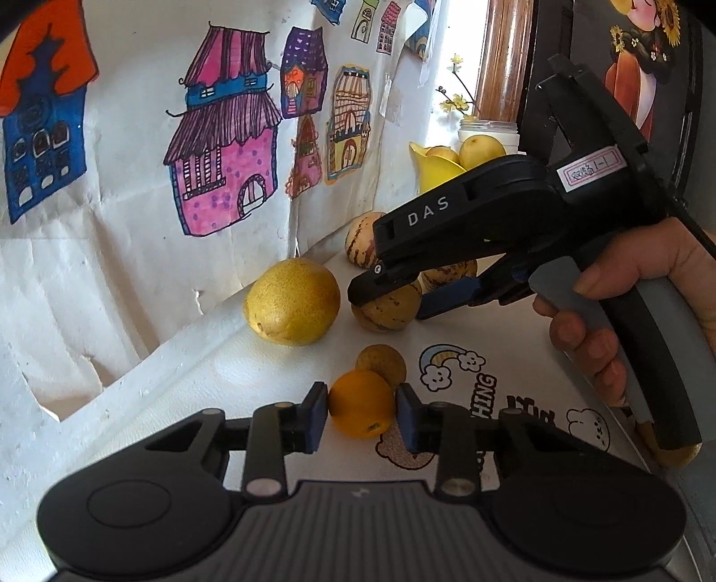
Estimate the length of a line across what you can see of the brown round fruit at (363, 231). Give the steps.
Actual size ~ 5.1 cm
Edge pixels: (358, 266), (367, 212)
Size in pixels = sqrt((367 - 358)**2 + (266 - 212)**2) = 55 px
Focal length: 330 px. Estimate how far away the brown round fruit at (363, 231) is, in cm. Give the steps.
Depth = focal length * actual size / size in pixels = 330 * 5.1 / 55 = 30.6 cm
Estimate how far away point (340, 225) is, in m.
0.305
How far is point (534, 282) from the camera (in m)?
0.150
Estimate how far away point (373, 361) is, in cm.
17.9
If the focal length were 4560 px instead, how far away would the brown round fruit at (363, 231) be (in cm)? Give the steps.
Depth = focal length * actual size / size in pixels = 4560 * 5.1 / 55 = 422.8 cm
